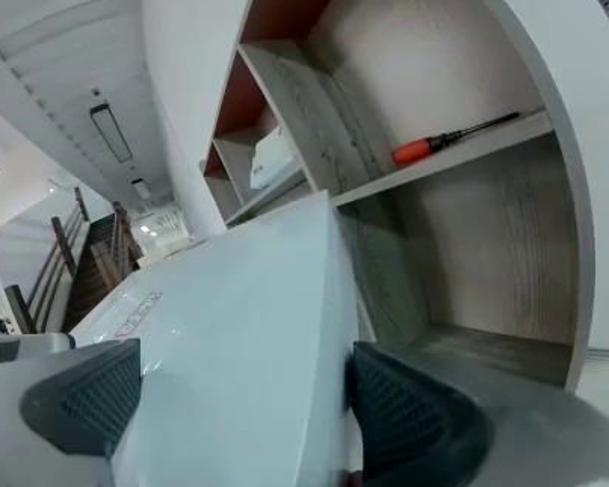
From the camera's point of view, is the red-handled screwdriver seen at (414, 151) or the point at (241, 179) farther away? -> point at (241, 179)
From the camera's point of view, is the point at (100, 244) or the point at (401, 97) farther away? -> point at (100, 244)
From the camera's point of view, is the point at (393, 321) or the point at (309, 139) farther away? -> point at (393, 321)
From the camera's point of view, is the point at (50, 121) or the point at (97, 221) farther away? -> point at (97, 221)
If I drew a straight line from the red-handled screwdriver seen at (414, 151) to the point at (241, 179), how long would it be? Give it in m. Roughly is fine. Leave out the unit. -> 0.42
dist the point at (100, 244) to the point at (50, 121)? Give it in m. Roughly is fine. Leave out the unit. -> 1.45
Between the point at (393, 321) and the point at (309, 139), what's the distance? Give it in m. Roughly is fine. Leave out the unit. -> 0.30
